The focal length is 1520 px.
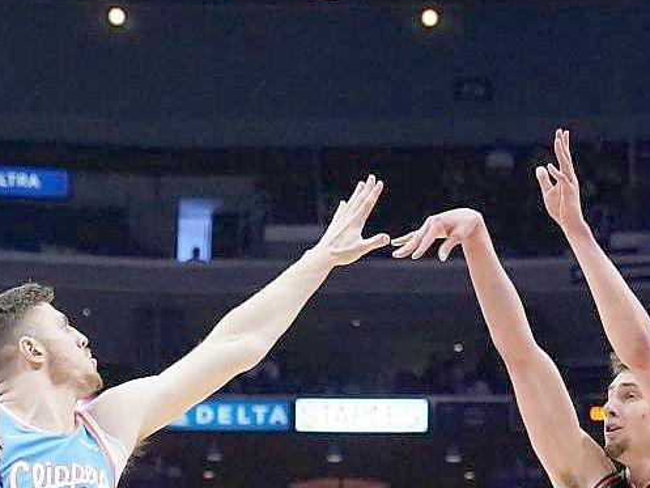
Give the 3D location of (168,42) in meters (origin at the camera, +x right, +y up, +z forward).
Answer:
(-2.01, 2.59, 19.61)

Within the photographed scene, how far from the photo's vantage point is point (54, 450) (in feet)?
9.60

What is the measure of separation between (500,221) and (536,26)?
307 cm

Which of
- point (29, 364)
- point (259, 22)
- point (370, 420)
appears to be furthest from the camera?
point (259, 22)

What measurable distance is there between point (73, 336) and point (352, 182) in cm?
1544

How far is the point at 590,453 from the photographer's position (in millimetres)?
3660

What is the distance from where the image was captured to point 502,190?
1800cm

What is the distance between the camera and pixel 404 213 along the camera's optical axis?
59.4ft

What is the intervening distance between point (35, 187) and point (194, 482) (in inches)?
167

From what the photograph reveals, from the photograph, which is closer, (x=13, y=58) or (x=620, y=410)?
(x=620, y=410)

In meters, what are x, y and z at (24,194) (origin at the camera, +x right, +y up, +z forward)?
(-3.66, 0.60, 18.64)

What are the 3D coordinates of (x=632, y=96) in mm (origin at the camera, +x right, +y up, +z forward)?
(3845, 1850, 18930)

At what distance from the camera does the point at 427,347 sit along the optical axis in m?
20.4

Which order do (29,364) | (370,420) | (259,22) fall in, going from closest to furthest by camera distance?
1. (29,364)
2. (370,420)
3. (259,22)

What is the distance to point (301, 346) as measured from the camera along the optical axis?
2002 centimetres

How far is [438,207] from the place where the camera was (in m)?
18.0

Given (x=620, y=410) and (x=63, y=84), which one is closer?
(x=620, y=410)

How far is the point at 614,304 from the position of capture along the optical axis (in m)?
3.31

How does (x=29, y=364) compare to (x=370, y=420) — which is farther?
(x=370, y=420)

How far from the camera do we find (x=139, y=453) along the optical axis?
3997mm

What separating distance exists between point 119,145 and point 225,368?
53.8 feet

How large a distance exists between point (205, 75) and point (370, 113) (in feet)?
7.16

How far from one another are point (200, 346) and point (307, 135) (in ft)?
52.6
